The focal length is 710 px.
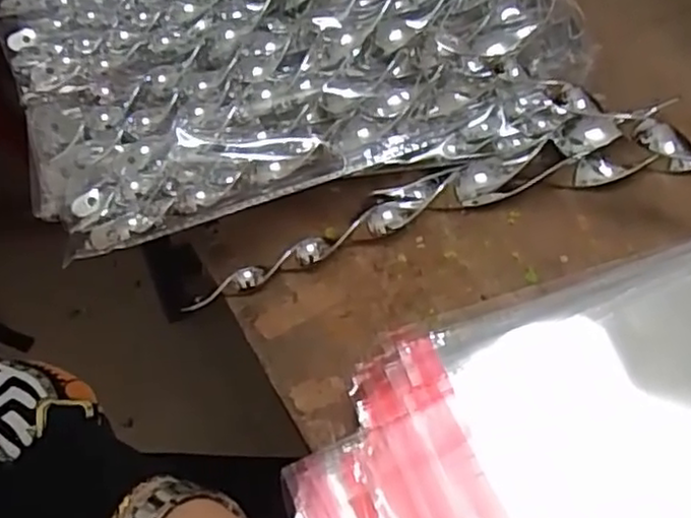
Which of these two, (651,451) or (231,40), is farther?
(231,40)

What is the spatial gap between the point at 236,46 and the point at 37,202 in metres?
0.127

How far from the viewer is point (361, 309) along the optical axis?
0.361m

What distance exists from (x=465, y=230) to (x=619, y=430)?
0.121 metres

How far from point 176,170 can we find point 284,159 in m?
0.051

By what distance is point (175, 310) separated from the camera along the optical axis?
1.112 meters

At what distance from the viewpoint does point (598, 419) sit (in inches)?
12.91

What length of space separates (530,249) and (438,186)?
58 millimetres

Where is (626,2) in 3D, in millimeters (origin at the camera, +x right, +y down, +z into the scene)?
(187, -173, 480)

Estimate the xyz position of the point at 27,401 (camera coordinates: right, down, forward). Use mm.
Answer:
(-125, 55, 276)

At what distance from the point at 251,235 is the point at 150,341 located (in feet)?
2.621

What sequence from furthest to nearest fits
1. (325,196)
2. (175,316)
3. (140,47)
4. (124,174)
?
(175,316)
(325,196)
(140,47)
(124,174)

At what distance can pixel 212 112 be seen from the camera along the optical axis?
0.331 m

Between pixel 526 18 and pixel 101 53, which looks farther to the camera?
pixel 526 18

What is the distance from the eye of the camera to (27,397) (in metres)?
0.277

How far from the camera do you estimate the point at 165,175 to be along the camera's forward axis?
0.320 metres

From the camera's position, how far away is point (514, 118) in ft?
1.334

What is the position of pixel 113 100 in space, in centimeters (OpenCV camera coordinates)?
(-11.5, -7.9, 33.7)

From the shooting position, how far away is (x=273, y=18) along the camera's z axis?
0.373 m

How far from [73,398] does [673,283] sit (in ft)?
0.930

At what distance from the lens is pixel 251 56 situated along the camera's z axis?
0.351m

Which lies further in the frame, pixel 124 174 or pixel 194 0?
pixel 194 0

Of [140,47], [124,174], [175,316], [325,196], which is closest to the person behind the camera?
[124,174]
